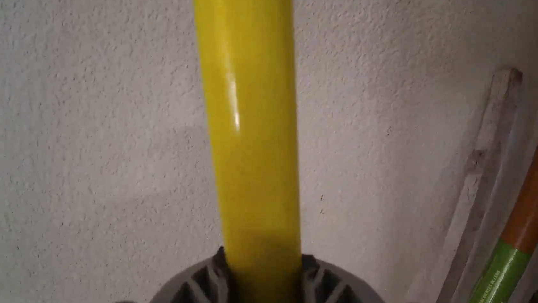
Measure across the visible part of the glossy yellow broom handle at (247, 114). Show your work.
Actual size: about 2.8 cm
Edges: (207, 117), (295, 112)
Size in the image = sqrt((295 - 207)^2 + (117 - 112)^2) = 88 px
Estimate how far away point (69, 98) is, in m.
0.210
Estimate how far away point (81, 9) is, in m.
0.184
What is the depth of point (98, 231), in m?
0.270
